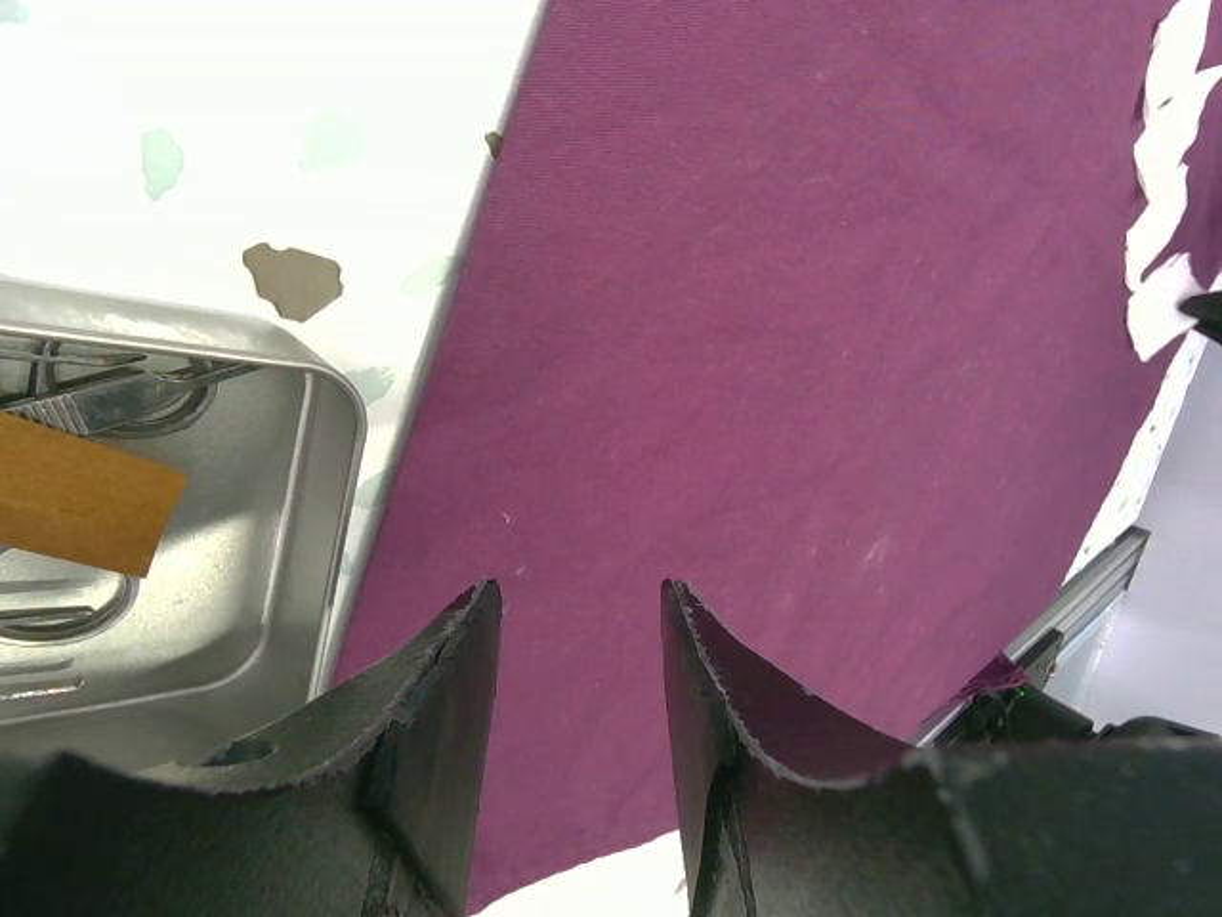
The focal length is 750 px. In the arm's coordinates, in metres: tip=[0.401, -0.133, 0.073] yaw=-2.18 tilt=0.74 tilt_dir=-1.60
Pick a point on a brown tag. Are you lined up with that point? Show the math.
Brown tag: pixel (77, 495)
Where the gripper would land if lowered vertically: (447, 477)
Error right in the picture ≈ -0.074 m
Error up in the picture ≈ 0.023 m, after correcting for the viewing angle (in raw pixels, the point is below the landing spot)
Picture right, in the arm's axes = (cos(yaw), sin(yaw)) = (cos(-2.18), sin(-2.18)) = (-0.572, -0.820)
Picture up, in the arm's axes = (-sin(yaw), cos(yaw)) = (0.820, -0.572)
Move = error right × picture right + error up × picture up = -0.074 × (-0.572, -0.820) + 0.023 × (0.820, -0.572) = (0.061, 0.048) m
Goal = tip + move = (0.401, -0.133) + (0.061, 0.048) = (0.462, -0.085) m
Length of the move = √(0.061² + 0.048²) = 0.078 m
Lined up (within 0.02 m)? 0.078 ≥ 0.02, so no
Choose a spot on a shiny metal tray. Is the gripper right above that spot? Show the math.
Shiny metal tray: pixel (287, 574)
Where the gripper would land if lowered vertically: (447, 477)
Error right in the picture ≈ -0.042 m
Error up in the picture ≈ -0.012 m
Picture right, in the arm's axes = (cos(yaw), sin(yaw)) = (cos(-2.18), sin(-2.18)) = (-0.572, -0.820)
Picture up, in the arm's axes = (-sin(yaw), cos(yaw)) = (0.820, -0.572)
Move = error right × picture right + error up × picture up = -0.042 × (-0.572, -0.820) + (-0.012) × (0.820, -0.572) = (0.014, 0.041) m
Goal = tip + move = (0.401, -0.133) + (0.014, 0.041) = (0.415, -0.092) m
Length of the move = √(0.014² + 0.041²) = 0.043 m
Lined up (within 0.02 m)? 0.043 ≥ 0.02, so no
